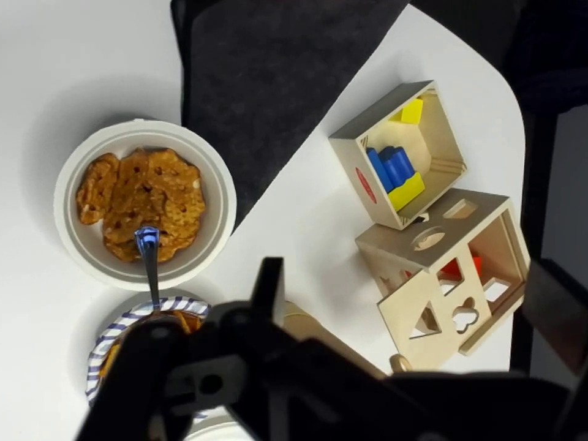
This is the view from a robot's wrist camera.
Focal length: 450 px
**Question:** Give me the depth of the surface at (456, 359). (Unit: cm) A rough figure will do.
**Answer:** 71cm.

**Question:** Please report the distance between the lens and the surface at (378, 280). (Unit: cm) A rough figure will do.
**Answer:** 60cm from the camera.

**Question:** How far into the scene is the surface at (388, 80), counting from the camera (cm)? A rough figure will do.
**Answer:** That's 57cm.

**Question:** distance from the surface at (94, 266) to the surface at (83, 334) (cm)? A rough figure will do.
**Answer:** Roughly 10cm.

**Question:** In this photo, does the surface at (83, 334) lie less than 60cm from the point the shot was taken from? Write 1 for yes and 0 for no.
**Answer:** 1

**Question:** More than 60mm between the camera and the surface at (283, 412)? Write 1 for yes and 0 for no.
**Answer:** 1

